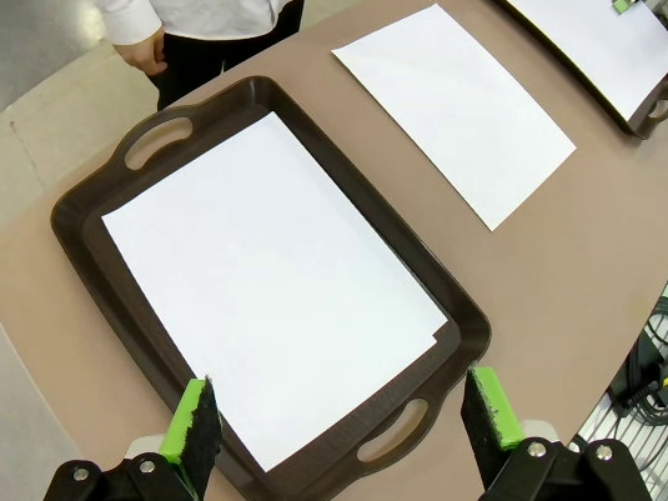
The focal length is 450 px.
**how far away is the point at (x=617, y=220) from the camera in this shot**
The depth is 54.5 centimeters.

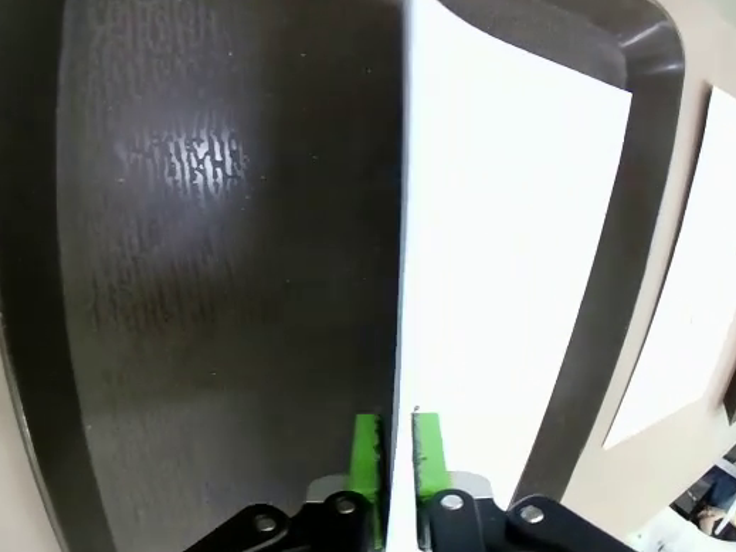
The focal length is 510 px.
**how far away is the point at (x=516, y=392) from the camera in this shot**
The depth is 27.2 centimeters.

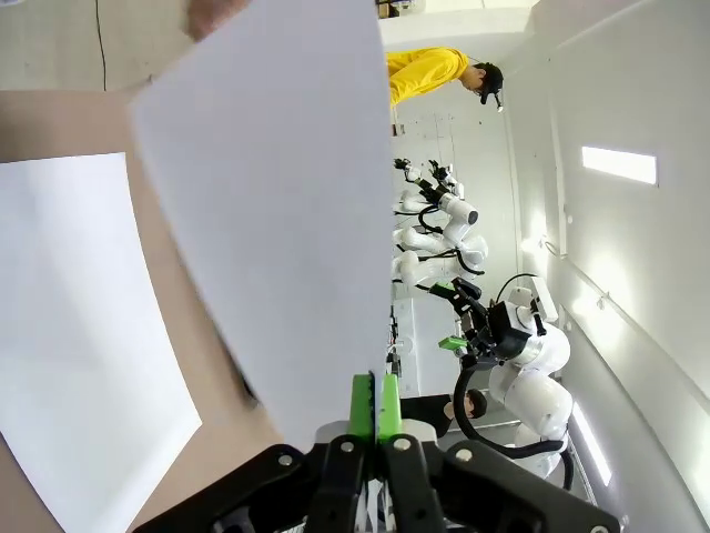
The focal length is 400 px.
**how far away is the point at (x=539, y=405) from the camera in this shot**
The depth is 62.1 centimeters.

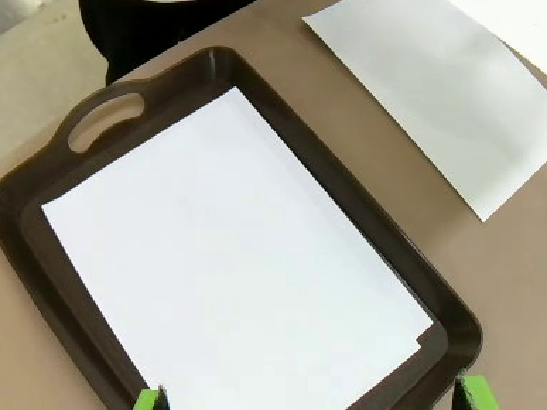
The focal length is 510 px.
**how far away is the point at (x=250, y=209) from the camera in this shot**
The depth is 46.0 centimeters.

